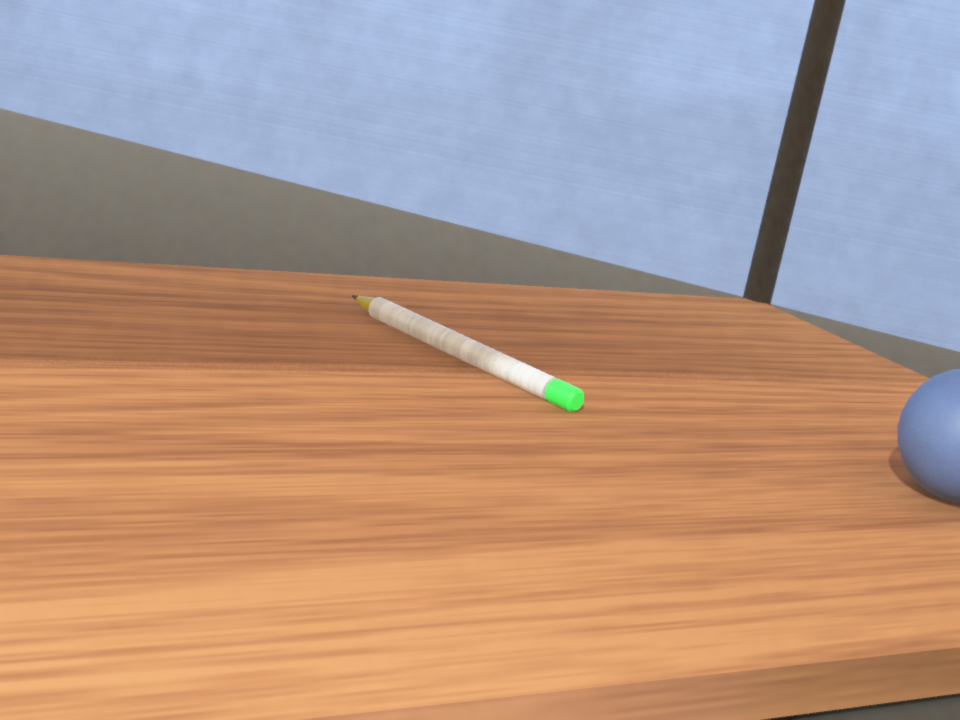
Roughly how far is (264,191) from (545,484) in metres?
0.436

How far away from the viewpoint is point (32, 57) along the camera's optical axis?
2.753 m

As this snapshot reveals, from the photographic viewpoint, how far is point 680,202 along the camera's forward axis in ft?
8.960

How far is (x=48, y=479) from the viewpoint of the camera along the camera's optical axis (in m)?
0.325

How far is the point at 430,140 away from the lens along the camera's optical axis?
8.978 ft

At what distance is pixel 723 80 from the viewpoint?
2668 millimetres

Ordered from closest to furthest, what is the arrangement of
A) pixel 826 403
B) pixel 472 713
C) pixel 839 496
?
1. pixel 472 713
2. pixel 839 496
3. pixel 826 403

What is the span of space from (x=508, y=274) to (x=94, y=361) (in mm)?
310

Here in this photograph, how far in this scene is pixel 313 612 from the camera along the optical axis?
0.287m

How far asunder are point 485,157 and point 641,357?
7.353ft

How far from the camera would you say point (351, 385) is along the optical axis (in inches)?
17.02

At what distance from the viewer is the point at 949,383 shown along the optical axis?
1.379 feet

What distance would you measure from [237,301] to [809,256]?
235.3 centimetres

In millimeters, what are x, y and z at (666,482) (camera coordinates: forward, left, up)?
(401, -51, -34)

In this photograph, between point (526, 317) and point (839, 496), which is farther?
point (526, 317)

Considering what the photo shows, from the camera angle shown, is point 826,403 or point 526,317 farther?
point 526,317

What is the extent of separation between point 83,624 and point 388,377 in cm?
19.2

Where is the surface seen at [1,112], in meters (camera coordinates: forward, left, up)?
(0.864, 0.283, 0.146)

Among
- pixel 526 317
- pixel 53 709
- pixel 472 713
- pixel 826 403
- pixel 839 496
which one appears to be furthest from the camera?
pixel 526 317

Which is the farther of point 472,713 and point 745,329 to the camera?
point 745,329

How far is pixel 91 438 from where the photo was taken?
0.353 meters

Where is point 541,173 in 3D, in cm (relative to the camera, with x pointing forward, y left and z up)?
(273.7, -11.5, 35.0)

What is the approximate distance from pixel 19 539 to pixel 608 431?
194mm
